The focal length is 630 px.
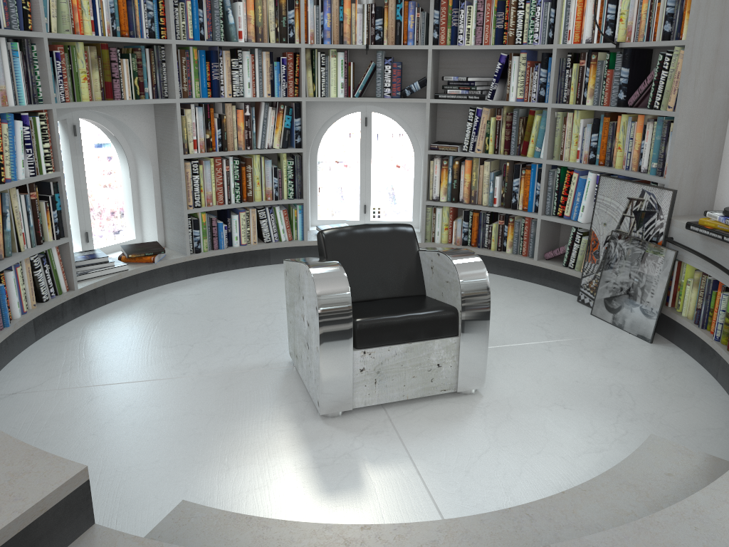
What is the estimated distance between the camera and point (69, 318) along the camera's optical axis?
3819mm

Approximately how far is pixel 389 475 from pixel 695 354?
1.99 m

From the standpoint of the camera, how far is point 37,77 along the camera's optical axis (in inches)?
138

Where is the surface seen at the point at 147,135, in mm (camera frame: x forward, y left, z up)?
(4539, 1559, 855)

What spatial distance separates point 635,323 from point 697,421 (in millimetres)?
971

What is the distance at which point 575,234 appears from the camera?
4322mm

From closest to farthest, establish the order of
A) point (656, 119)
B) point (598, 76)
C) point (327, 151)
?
1. point (656, 119)
2. point (598, 76)
3. point (327, 151)

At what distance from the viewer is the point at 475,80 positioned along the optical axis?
4.60 m

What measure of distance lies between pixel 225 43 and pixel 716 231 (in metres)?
3.28

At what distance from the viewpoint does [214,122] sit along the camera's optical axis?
4547 millimetres

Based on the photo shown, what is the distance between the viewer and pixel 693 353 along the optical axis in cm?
343

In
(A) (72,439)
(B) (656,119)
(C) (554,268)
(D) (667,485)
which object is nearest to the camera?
(D) (667,485)

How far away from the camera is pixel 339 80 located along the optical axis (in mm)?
4760

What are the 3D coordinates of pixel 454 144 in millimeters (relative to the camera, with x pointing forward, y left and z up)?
(4776, -682, 829)

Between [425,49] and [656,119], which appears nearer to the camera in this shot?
[656,119]

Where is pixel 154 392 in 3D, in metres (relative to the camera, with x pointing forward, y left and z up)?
(3.00, 1.00, -0.66)

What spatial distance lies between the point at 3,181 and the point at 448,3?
311 cm

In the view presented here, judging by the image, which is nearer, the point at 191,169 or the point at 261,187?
the point at 191,169

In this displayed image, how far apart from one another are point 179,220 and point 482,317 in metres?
2.57

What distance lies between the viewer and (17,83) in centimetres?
338

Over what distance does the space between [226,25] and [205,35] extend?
20 cm

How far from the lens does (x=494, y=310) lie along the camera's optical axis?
408 centimetres

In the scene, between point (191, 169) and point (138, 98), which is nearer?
point (138, 98)
